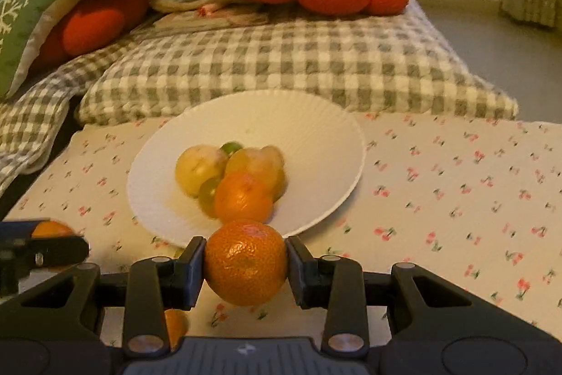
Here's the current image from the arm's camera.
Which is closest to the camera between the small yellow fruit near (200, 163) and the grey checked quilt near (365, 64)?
The small yellow fruit
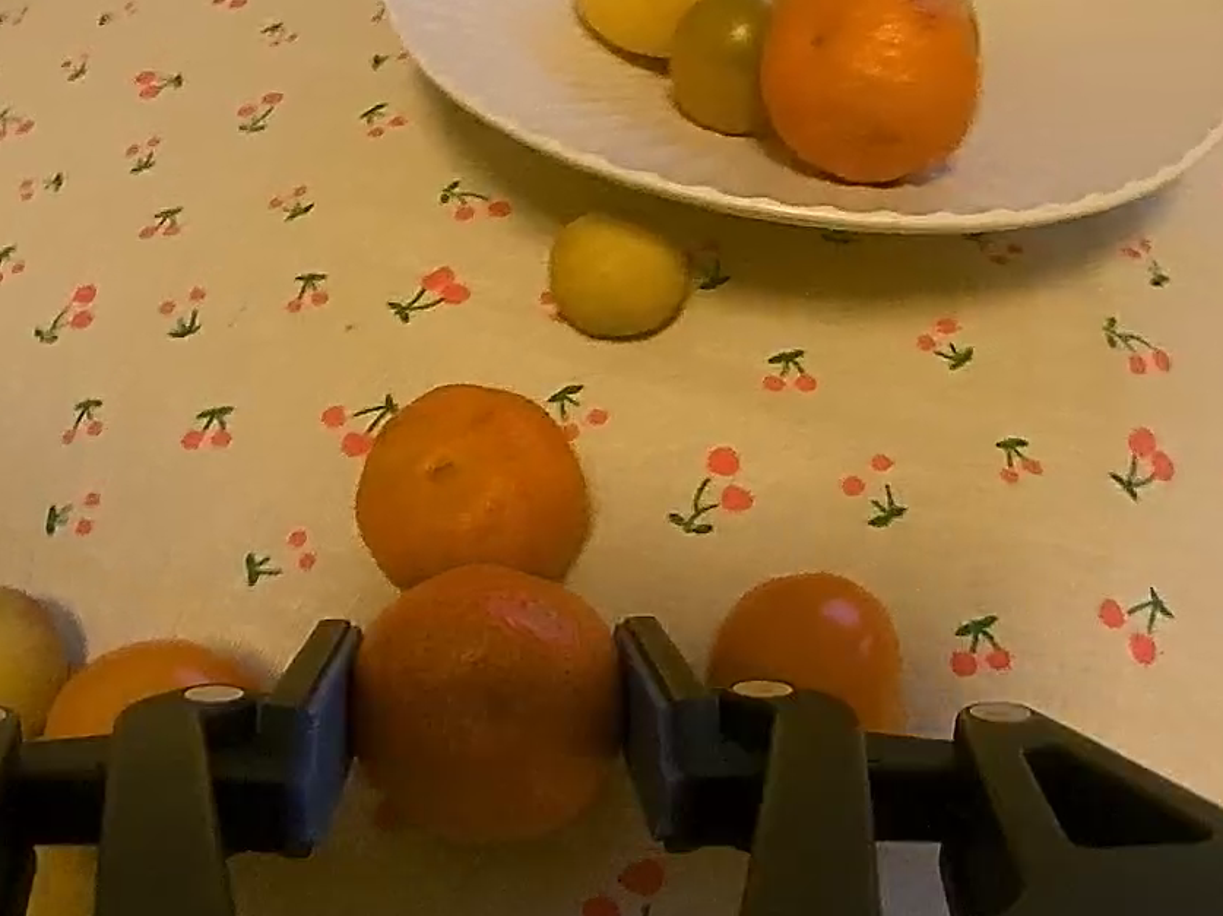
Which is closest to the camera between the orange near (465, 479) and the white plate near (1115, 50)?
The orange
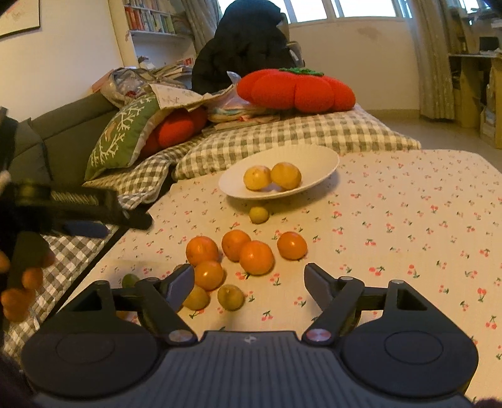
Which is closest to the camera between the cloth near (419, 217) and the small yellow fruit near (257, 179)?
The cloth
